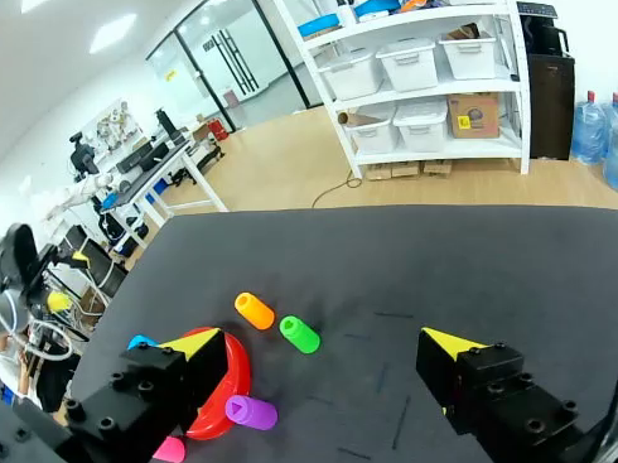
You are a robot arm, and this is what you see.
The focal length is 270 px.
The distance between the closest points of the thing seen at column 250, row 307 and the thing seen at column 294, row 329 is 0.06 metres.
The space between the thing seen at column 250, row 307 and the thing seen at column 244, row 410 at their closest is 0.11 metres.
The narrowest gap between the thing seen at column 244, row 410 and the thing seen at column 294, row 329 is 0.07 metres.
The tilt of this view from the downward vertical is 52°.
